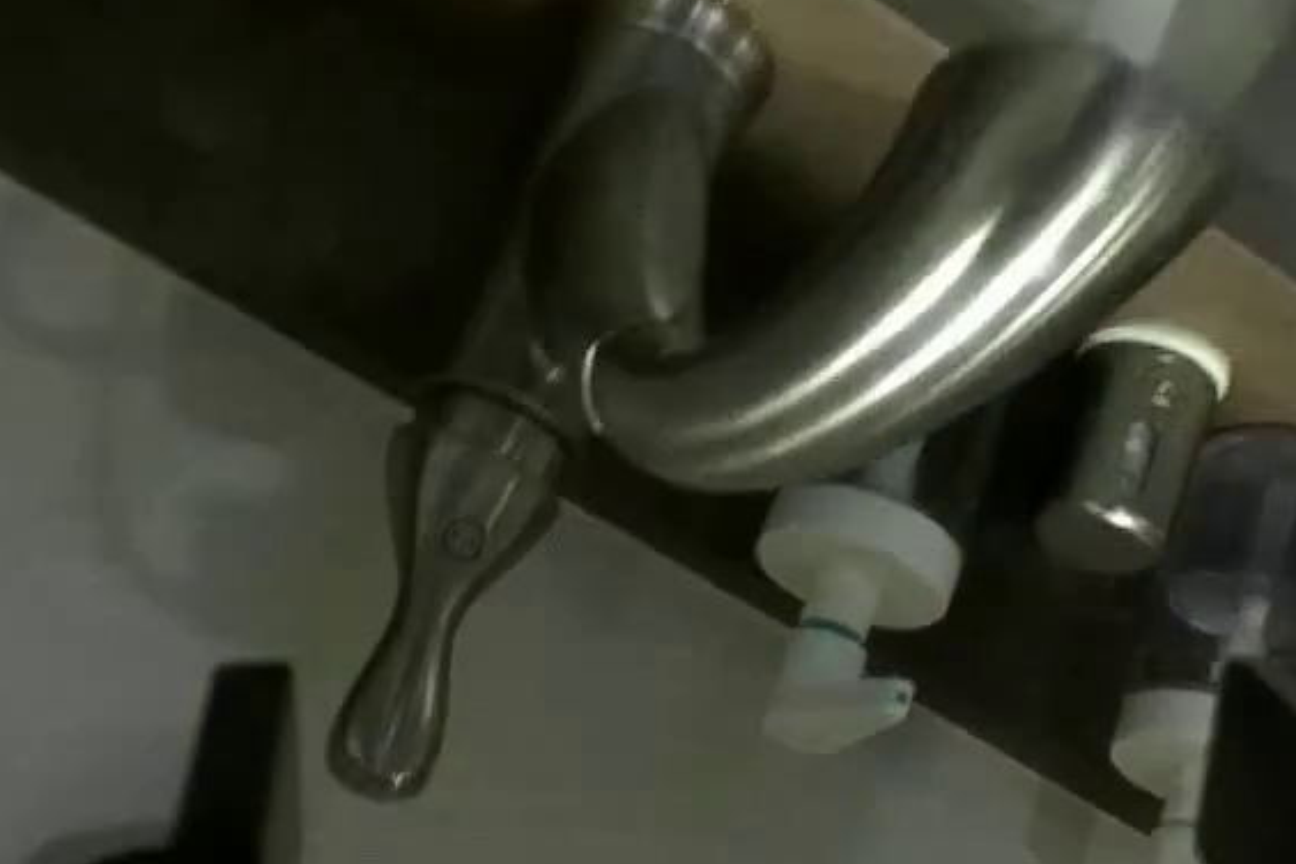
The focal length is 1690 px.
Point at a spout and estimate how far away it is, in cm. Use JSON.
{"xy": [1042, 191], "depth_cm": 26.6}
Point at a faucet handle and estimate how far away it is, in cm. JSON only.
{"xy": [469, 463], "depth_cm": 43.3}
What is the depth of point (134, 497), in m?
0.530
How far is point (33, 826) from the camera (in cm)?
51.0
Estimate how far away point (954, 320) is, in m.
0.280
